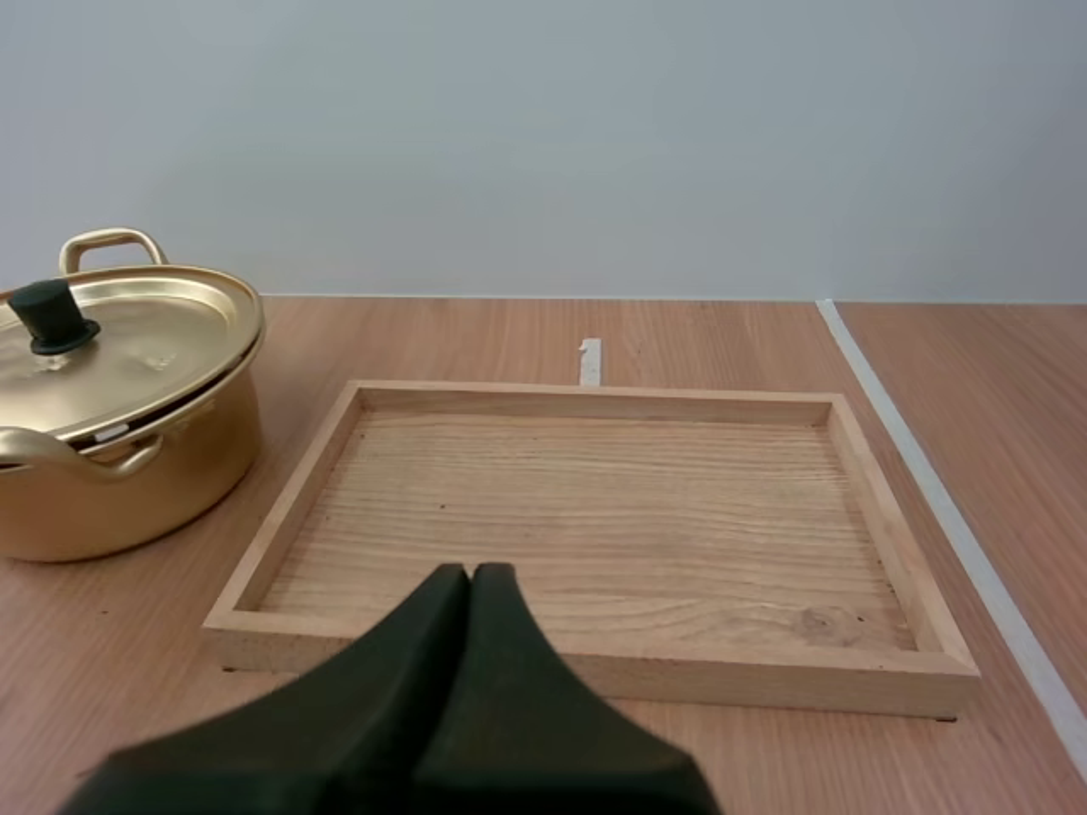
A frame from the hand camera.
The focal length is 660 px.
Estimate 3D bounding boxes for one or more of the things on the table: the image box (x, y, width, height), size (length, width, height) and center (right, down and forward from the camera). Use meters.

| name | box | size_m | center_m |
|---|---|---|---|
| wooden tray | [206, 382, 772, 336] | [0.256, 0.158, 0.024] | [0.018, 0.047, 0.287] |

